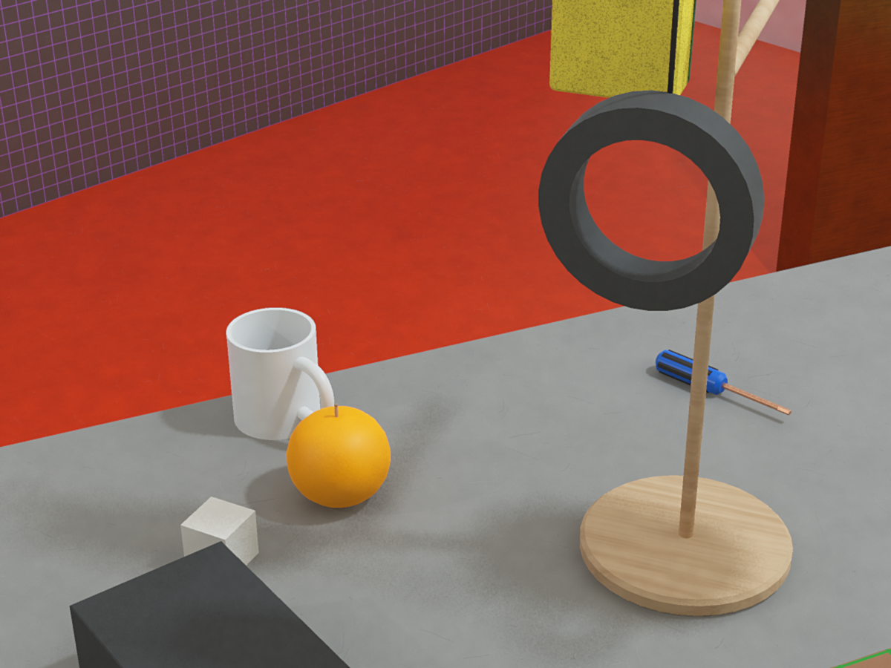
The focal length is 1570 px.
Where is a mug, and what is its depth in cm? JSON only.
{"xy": [275, 374], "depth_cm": 116.9}
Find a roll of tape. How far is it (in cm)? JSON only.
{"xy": [684, 136], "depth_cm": 74.4}
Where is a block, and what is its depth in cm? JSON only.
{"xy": [222, 528], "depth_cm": 104.4}
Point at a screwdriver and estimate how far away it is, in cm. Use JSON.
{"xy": [716, 379], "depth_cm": 123.7}
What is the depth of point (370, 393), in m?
1.255
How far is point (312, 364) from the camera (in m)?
1.161
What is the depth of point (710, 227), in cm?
95.0
